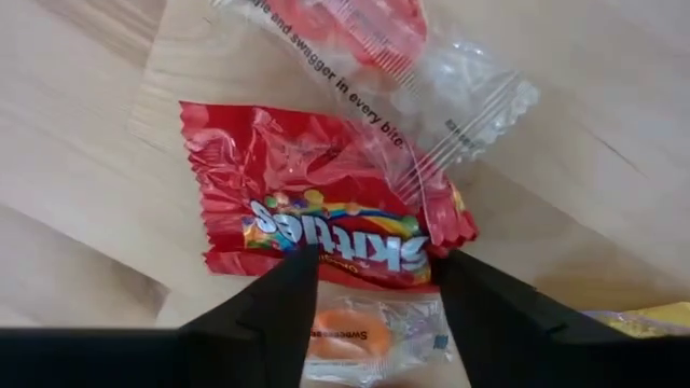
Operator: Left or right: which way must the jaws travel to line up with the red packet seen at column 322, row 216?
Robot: Pretty sure it's left.
